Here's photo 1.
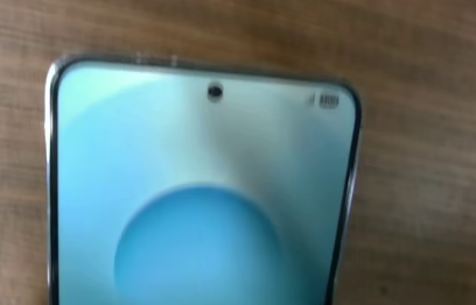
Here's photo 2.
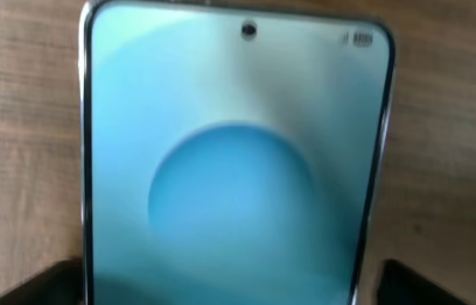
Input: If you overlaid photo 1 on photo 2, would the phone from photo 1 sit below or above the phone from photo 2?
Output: Below.
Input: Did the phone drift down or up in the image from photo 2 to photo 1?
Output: Down.
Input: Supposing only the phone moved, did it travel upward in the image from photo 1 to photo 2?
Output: Yes.
